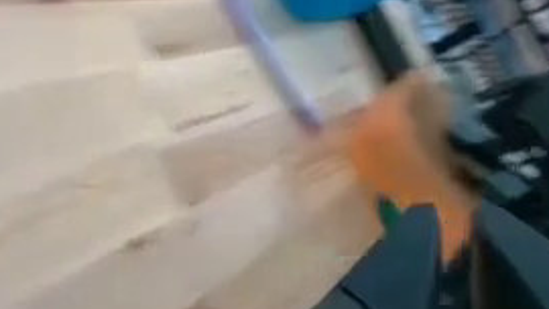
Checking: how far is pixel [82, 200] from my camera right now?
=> about 33.7 centimetres
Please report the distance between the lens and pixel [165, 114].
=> about 40.9 centimetres
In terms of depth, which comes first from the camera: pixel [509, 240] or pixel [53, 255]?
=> pixel [509, 240]
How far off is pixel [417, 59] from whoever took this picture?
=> about 77.1 centimetres
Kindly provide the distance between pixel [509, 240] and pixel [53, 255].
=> about 26.1 centimetres
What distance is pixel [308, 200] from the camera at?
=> about 48.7 centimetres
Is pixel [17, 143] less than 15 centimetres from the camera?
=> no
